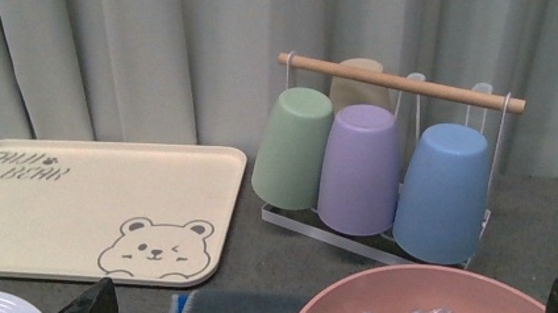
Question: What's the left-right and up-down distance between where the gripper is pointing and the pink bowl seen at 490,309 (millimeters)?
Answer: Right 143 mm / down 201 mm.

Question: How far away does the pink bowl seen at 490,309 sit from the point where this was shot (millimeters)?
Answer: 374 mm.

